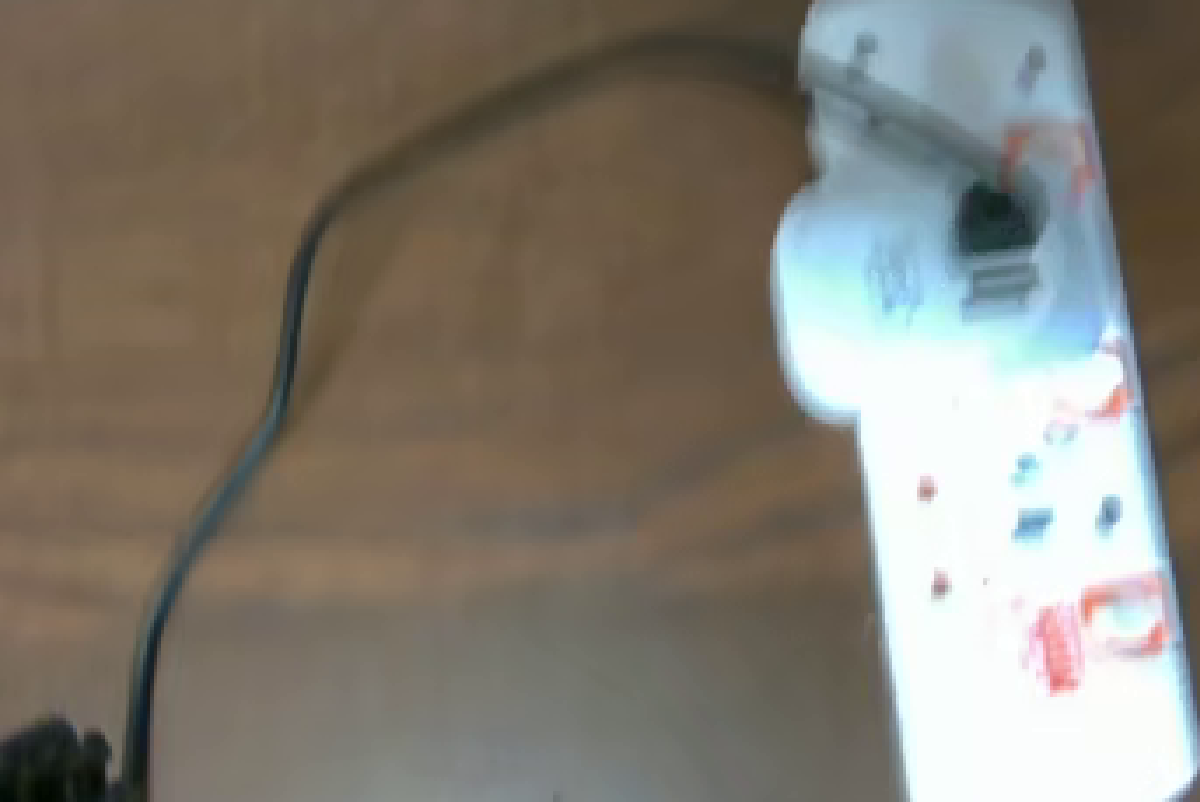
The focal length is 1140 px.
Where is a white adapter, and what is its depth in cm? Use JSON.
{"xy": [942, 267], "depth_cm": 23.4}
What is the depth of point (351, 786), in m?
0.30
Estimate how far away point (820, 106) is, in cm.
27.3
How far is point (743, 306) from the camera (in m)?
0.30
